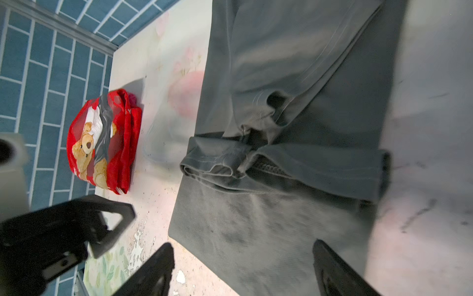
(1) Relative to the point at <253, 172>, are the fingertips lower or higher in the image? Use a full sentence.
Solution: In the image, the fingertips appear lower than the point at <253, 172>.
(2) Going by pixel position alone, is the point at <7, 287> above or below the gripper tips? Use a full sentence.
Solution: The point at <7, 287> appears below the gripper tips in the picture.
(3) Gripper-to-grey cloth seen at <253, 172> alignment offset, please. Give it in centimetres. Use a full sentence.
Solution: Depth aside, aligning with the grey cloth seen at <253, 172> needs a move of 1.4 cm to the right and 0.7 cm up.
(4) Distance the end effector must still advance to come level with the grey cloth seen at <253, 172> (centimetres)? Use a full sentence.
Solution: The grey cloth seen at <253, 172> lies ahead of the gripper tips, along the gripper axis, by 6.4 cm.
